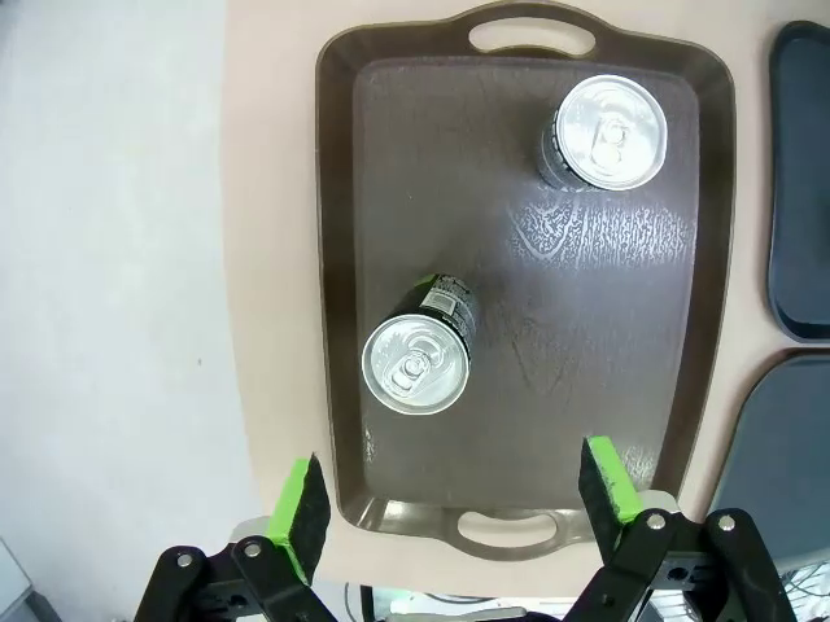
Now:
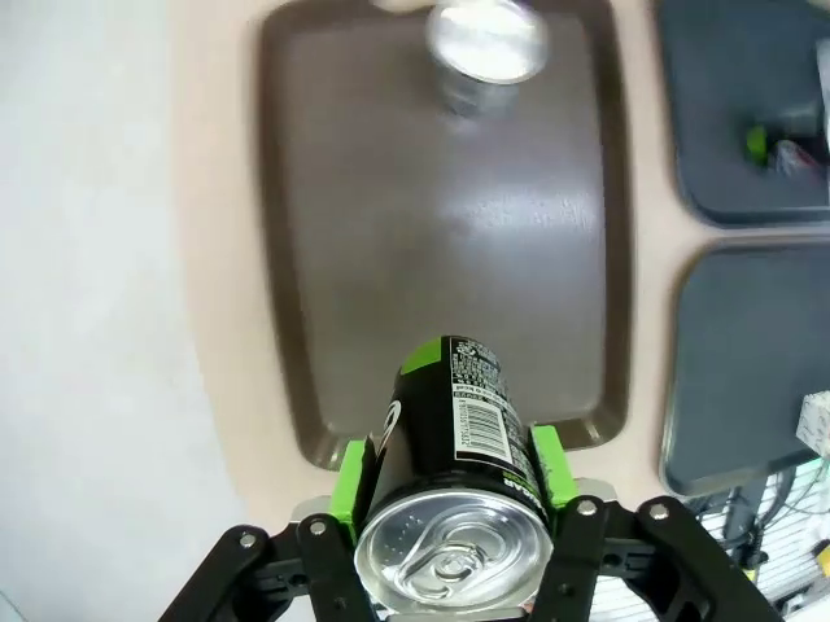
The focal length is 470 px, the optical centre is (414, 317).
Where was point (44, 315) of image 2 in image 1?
[76, 323]
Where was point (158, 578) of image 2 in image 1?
hidden
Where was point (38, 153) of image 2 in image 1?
[78, 150]
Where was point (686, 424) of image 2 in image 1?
hidden
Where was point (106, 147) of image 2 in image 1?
[156, 158]
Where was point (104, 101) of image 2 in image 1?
[156, 106]
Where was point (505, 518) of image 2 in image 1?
moved
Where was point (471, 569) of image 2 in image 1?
moved
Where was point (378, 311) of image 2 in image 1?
hidden
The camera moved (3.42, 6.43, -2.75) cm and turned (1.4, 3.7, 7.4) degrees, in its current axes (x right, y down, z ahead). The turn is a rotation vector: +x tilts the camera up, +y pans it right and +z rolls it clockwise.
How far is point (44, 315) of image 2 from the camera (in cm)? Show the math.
Match in image 1: (76, 323)
Lens distortion: too large to triangulate
Depth by eye ≈ 40.1 cm
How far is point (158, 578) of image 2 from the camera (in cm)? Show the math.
Match in image 1: hidden, so can't triangulate
Depth by eye ≈ 50.2 cm
